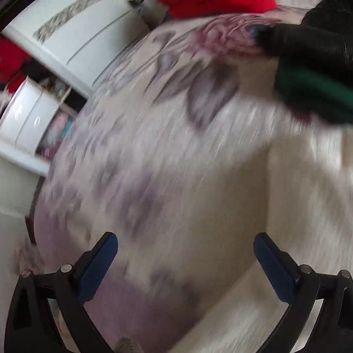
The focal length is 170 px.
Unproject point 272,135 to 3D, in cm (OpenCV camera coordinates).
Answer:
(16.1, -7.2, 24.1)

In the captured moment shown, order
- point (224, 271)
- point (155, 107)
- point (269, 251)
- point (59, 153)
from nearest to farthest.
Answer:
1. point (269, 251)
2. point (224, 271)
3. point (155, 107)
4. point (59, 153)

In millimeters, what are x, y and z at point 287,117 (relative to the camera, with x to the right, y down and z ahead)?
(198, -108, 236)

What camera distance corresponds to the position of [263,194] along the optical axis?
21.6 cm

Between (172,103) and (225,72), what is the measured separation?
157mm

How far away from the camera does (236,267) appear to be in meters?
0.196

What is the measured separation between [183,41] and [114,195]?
0.615 m

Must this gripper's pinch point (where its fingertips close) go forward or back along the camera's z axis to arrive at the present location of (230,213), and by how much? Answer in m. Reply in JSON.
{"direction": "forward", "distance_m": 0.100}

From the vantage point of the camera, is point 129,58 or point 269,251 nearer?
point 269,251

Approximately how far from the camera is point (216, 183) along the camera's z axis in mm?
256

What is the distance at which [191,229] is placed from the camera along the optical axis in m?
0.248

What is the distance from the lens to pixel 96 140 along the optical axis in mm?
469

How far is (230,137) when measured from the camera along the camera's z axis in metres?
0.272

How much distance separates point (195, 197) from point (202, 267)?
0.368 feet

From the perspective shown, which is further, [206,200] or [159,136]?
[159,136]

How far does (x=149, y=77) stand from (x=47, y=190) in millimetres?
581

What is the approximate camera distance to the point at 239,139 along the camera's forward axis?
264mm

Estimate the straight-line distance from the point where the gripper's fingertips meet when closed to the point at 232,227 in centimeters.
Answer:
12.4

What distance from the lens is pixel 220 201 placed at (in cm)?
24.3

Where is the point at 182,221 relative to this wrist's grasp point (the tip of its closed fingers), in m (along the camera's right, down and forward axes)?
(0.005, 0.034, 0.129)

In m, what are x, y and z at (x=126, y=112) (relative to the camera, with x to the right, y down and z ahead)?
(-0.148, -0.190, 0.447)

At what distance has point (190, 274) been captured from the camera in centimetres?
22.1

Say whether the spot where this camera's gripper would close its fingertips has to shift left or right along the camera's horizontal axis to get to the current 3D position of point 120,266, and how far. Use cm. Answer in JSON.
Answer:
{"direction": "left", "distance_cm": 11.5}

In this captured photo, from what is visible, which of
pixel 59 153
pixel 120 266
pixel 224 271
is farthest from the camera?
pixel 59 153

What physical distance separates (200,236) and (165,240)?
0.061m

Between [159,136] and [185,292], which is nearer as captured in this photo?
[185,292]

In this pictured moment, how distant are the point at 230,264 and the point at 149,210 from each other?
0.167 m
